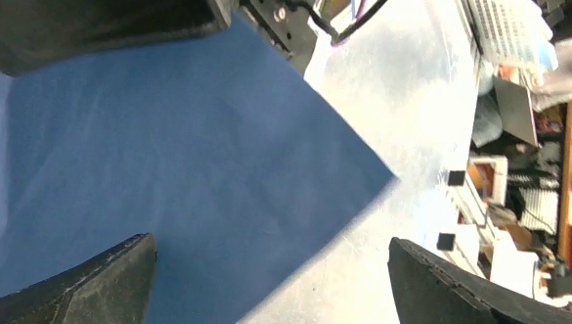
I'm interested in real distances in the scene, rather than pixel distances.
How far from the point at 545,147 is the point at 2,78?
11.558ft

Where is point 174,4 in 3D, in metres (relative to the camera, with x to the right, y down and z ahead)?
(-0.030, -0.043, 0.117)

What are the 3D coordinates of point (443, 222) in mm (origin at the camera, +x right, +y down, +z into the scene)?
(258, 100, 692)

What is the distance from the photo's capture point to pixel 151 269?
5.56 inches

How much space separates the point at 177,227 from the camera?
144 millimetres

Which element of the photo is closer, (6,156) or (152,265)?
(152,265)

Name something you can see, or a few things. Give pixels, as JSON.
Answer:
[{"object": "paper", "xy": [156, 150]}]

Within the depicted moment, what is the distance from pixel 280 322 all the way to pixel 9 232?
227mm

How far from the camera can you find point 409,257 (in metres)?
0.12

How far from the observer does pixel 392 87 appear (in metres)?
0.55

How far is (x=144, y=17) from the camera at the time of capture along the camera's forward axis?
0.12 metres

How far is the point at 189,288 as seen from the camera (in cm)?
14.1

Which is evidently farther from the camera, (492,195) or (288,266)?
(492,195)

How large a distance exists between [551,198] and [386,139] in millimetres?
3345

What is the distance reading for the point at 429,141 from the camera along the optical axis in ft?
2.13

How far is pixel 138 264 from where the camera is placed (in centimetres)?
12.8

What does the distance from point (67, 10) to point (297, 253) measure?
97 millimetres

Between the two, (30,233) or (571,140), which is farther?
(571,140)
